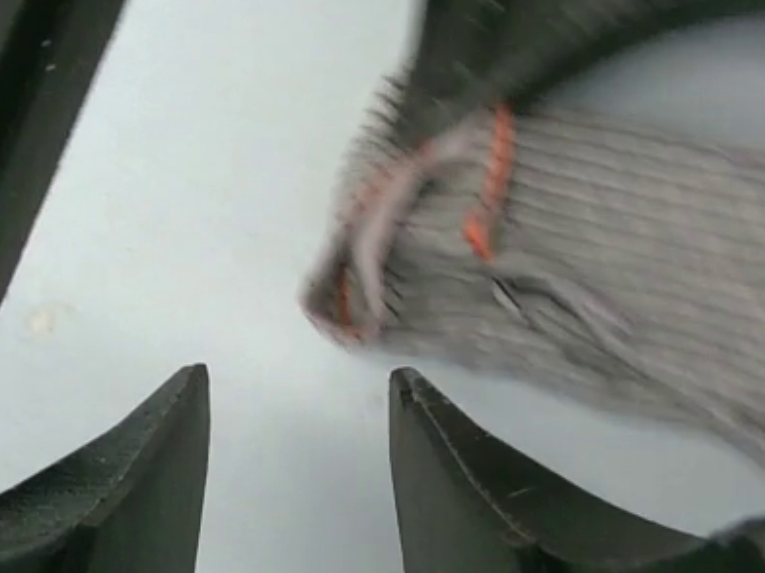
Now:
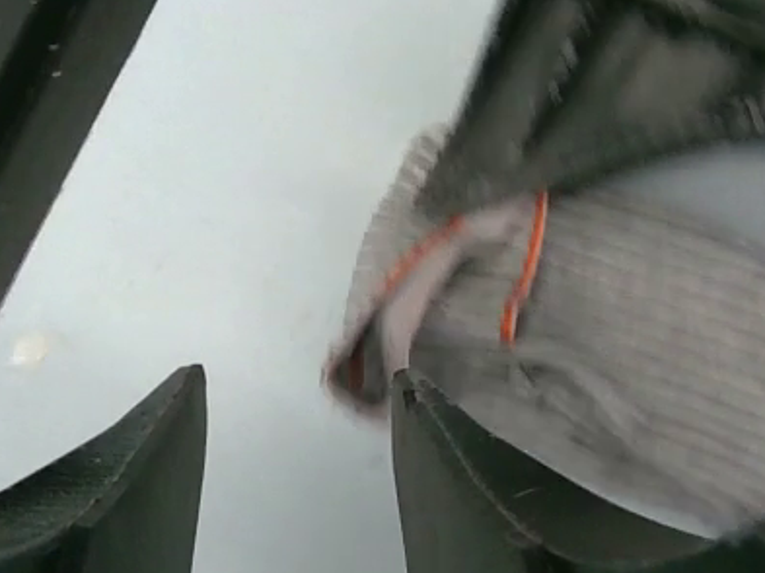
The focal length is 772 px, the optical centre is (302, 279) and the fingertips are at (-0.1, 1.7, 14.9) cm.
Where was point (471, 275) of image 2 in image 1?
[439, 195]
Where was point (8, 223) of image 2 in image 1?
[14, 209]
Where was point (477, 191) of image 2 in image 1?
[437, 116]
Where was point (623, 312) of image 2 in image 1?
[601, 227]
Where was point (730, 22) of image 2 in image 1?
out of view
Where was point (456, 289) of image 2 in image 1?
[425, 209]
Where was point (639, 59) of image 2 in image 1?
out of view
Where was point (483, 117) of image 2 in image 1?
[435, 43]
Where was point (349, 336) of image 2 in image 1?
[325, 261]
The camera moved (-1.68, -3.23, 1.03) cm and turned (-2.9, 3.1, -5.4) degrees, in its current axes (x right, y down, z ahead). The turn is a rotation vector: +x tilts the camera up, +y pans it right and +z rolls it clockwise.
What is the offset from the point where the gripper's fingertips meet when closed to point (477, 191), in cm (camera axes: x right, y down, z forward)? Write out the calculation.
Same point in image 1: (437, 116)
Lens distortion: small
With the camera's turn undone = (437, 116) rotated by (2.9, -3.1, 5.4) degrees = (412, 88)
Disparity in y = 88 − 191 = -103 px
Pixels from centre = 88 − 279 = -191 px
Depth = (focal length × move down − pixels from centre × move ahead) / disparity = (772 × (-3.23) − (-191) × 1.03) / (-103) = (-2493.56 − (-196.73)) / (-103) = -2296.83 / (-103) = 22.3 cm
Right of the camera = (x − centre x) × depth / focal length = (477 − 302) × 22.3 / 772 = 5.1 cm
Down from the camera = (y − centre y) × depth / focal length = (191 − 279) × 22.3 / 772 = -2.5 cm
From the fingertips = (right, down, depth) − fingertips = (5.1, -2.5, 22.3) − (-0.1, 1.7, 14.9) = (5.2, -4.2, 7.4) cm
If I closed now, would that point be between the fingertips? no
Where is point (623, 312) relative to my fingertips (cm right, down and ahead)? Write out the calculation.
Same point in image 1: (601, 227)
Lens distortion: small
With the camera's turn undone = (601, 227) rotated by (2.9, -3.1, 5.4) degrees = (560, 215)
Disparity in y = 215 − 312 = -97 px
Pixels from centre = 215 − 279 = -64 px
Depth = (focal length × move down − pixels from centre × move ahead) / disparity = (772 × (-3.23) − (-64) × 1.03) / (-97) = (-2493.56 − (-65.92)) / (-97) = -2427.64 / (-97) = 25.0 cm
Right of the camera ≈ 10.5 cm
Down from the camera ≈ 1.1 cm
From the fingertips = (right, down, depth) − fingertips = (10.5, 1.1, 25.0) − (-0.1, 1.7, 14.9) = (10.6, -0.6, 10.1) cm
If I closed now, would that point be between the fingertips? no
